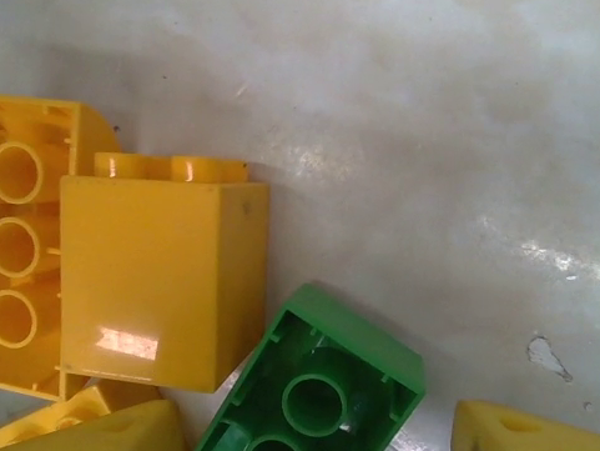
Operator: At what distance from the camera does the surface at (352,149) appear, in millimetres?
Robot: approx. 111mm
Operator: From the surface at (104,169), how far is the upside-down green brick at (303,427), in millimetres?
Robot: approx. 62mm
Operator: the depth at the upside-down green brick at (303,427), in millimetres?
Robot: approx. 90mm
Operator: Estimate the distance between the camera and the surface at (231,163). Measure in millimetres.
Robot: approx. 107mm
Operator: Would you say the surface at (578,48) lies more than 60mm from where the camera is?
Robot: yes
